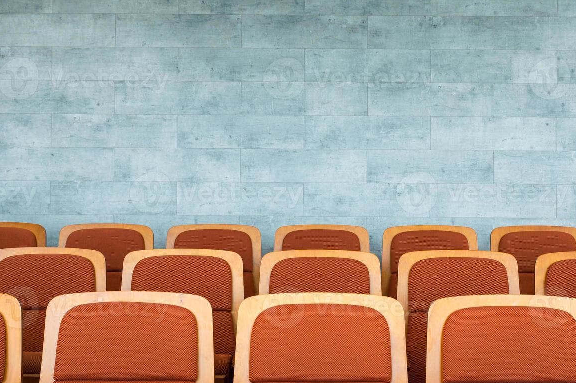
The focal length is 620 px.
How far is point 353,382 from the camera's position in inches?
81.5

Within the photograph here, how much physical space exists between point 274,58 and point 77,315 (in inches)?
169

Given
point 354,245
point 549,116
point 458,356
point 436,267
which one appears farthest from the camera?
point 549,116

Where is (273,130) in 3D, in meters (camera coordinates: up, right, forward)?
(0.60, -0.14, 6.07)

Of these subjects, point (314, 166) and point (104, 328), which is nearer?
point (104, 328)

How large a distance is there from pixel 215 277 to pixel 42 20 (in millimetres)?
4254

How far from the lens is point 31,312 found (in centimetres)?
316

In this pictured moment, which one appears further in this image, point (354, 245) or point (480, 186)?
point (480, 186)

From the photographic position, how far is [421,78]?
5.99 m

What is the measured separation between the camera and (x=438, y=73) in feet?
19.6

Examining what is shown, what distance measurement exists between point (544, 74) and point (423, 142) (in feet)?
4.45

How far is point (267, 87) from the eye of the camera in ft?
19.9

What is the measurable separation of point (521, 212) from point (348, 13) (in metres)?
2.58

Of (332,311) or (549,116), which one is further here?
(549,116)

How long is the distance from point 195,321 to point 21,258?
1.48 m

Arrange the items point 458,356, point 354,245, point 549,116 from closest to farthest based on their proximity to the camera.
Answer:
1. point 458,356
2. point 354,245
3. point 549,116

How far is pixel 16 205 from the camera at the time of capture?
6.19 meters

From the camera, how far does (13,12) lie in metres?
6.22

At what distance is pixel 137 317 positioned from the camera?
7.22ft

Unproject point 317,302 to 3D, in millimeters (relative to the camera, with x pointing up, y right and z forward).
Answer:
(-392, 104, 2161)

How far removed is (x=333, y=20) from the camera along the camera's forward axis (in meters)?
6.04

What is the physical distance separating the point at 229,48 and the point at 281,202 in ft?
5.20

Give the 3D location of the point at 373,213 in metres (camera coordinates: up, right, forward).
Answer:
(-0.21, 0.83, 6.01)
